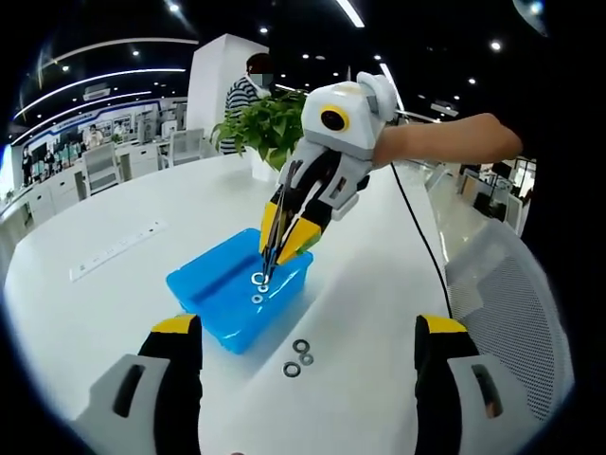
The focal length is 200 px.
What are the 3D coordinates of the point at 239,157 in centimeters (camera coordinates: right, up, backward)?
(-40.5, 41.8, -108.4)

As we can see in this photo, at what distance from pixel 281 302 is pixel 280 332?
38 mm

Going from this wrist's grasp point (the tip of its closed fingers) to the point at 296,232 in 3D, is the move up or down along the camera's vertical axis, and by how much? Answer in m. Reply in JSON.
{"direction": "up", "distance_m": 0.055}

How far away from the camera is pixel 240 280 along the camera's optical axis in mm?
282

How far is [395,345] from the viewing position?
0.21 meters

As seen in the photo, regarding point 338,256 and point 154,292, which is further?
point 338,256

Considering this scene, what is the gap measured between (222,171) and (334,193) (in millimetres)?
774

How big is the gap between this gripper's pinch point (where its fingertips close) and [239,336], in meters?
0.10

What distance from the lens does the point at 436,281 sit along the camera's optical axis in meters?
0.33

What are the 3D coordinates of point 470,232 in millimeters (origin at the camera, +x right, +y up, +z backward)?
(2863, -72, -2675)

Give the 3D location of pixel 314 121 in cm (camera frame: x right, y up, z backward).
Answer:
(0.7, 10.0, -16.8)

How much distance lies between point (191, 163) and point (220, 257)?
906 mm

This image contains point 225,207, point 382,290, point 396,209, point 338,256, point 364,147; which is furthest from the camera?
point 396,209

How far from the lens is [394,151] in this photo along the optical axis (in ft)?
0.74

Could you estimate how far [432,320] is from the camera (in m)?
0.08

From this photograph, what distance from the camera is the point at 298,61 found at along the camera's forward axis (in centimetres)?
347.8

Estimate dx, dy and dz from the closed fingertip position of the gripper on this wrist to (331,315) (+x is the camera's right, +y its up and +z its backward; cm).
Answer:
(2.9, -5.8, -13.6)

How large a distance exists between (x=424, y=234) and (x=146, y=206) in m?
0.81

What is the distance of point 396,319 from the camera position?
248 mm

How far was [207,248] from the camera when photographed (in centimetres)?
33.9

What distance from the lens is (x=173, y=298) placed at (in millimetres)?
227

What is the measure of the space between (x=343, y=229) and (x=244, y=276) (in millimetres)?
259

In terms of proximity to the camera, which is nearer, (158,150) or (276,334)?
(276,334)

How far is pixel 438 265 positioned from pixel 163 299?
0.52 meters

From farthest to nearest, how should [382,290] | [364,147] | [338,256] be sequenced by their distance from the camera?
[338,256] → [382,290] → [364,147]

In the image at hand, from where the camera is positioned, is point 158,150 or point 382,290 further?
point 158,150

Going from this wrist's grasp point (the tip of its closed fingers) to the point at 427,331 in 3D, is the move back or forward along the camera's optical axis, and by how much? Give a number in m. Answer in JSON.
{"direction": "back", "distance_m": 0.038}
